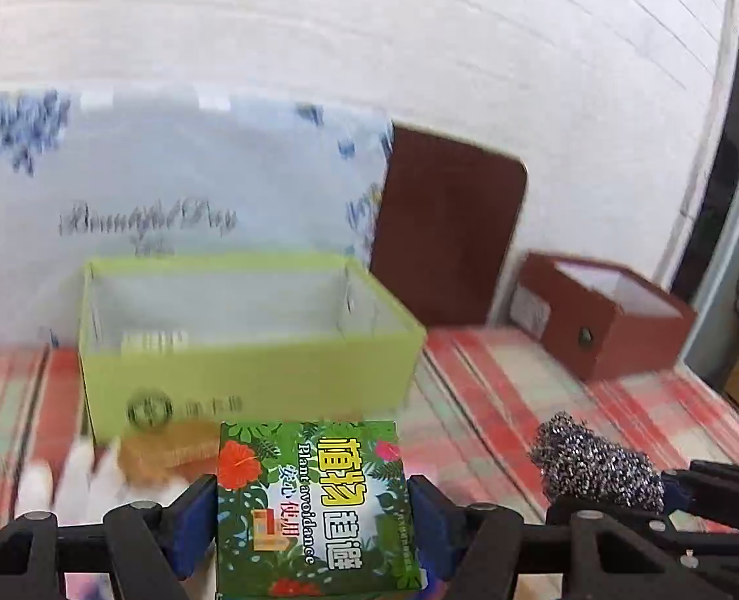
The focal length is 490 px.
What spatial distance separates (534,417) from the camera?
500 mm

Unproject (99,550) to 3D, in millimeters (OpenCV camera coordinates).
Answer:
(-54, 49, 77)

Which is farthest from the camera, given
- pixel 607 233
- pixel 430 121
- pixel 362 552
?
pixel 607 233

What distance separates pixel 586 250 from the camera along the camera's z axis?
0.756 metres

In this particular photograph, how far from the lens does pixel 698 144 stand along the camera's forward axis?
2.568ft

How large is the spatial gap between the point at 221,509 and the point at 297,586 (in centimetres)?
3.0

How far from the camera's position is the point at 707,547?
0.123 m

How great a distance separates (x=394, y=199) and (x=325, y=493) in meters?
0.440

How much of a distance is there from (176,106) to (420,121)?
10.54 inches

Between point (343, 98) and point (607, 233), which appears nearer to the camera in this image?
point (343, 98)

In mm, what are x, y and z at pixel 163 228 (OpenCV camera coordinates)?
(-195, -73, 433)

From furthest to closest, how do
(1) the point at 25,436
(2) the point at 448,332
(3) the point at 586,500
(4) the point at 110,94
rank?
1. (2) the point at 448,332
2. (4) the point at 110,94
3. (1) the point at 25,436
4. (3) the point at 586,500

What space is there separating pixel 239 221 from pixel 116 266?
129 mm

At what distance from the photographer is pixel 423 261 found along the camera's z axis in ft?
1.931

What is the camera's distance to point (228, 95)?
16.25 inches

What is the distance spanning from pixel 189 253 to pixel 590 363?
1.617ft

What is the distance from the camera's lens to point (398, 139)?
50.2 cm

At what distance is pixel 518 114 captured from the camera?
579 millimetres

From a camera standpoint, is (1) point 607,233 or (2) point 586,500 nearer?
(2) point 586,500

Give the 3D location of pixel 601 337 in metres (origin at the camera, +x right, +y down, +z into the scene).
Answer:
(0.294, 0.039, 0.564)

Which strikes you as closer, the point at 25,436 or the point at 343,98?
the point at 25,436

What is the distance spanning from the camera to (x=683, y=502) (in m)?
0.181

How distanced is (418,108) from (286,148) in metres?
0.167
